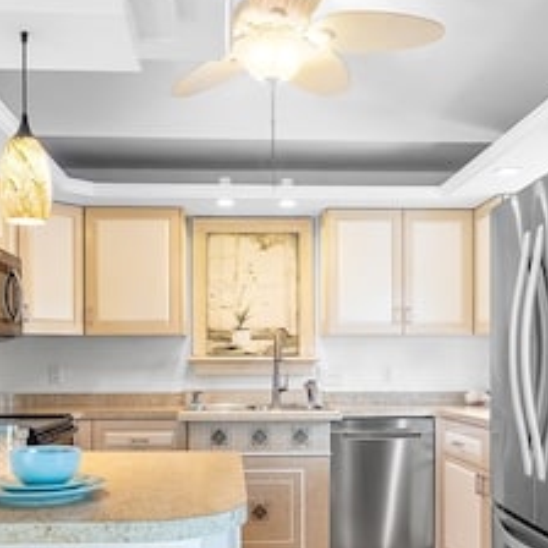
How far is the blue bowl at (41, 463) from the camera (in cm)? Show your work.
Endpoints: (11, 465), (80, 465)
True span ~ 13.6 cm
Span in the image = 80 - 11 = 69 px
Focal length ~ 790 px
Distance = focal length * true span / span in the image = 790 * 13.6 / 69 = 155.7 cm
